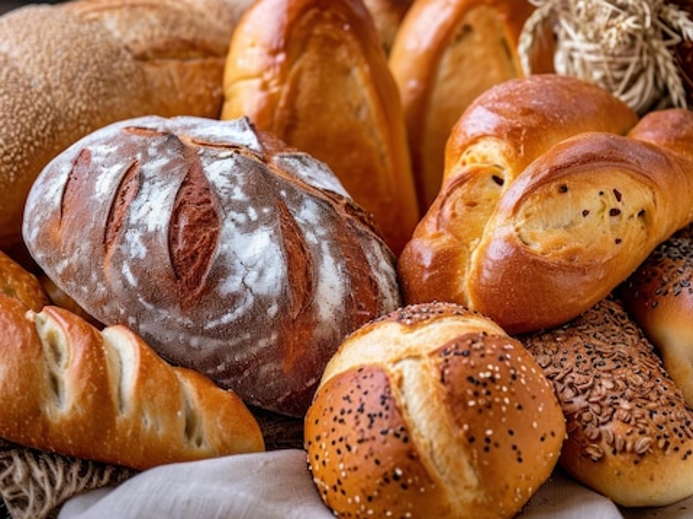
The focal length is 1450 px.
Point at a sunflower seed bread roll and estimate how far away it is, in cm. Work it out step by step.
Position in the image: (621, 410)
Endpoints: (570, 322), (674, 500)
Size in the image = sqrt((674 - 570)**2 + (500 - 322)**2) = 206 px
Physical size ~ 9.5 cm
Depth = focal length * physical size / size in the image = 1450 * 9.5 / 206 = 66.9 cm
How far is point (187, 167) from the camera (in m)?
0.717
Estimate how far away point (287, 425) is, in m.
0.710
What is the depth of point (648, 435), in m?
0.656
